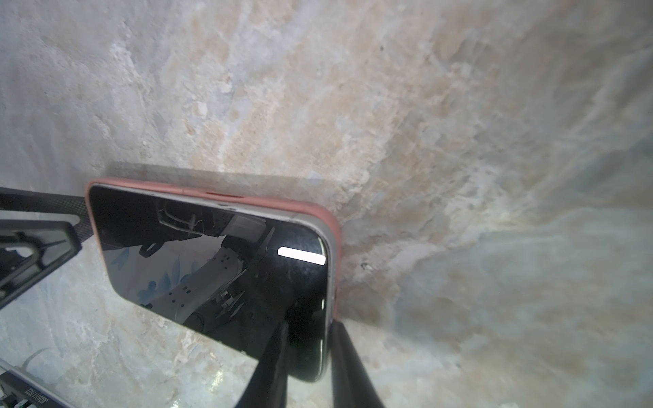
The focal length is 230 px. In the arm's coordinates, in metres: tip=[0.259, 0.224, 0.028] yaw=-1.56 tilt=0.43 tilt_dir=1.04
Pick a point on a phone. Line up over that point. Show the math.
Phone: pixel (225, 262)
Spot straight below the gripper: (306, 334)
Offset right in the image ≈ -0.039 m
Offset up in the image ≈ 0.023 m
Image right, in the arm's axes = (cos(yaw), sin(yaw)) = (cos(-1.56), sin(-1.56)) = (0.011, -1.000)
Image up, in the arm's axes = (-sin(yaw), cos(yaw)) = (1.000, 0.011)
Move = offset right × image right + offset up × image up = -0.039 × (0.011, -1.000) + 0.023 × (1.000, 0.011) = (0.023, 0.039) m
New position = tip + move = (0.259, 0.224) + (0.023, 0.039) = (0.282, 0.263) m
Distance to move = √(0.023² + 0.039²) = 0.045 m
Lined up before the move (within 0.02 m)? 0.045 ≥ 0.02, so no
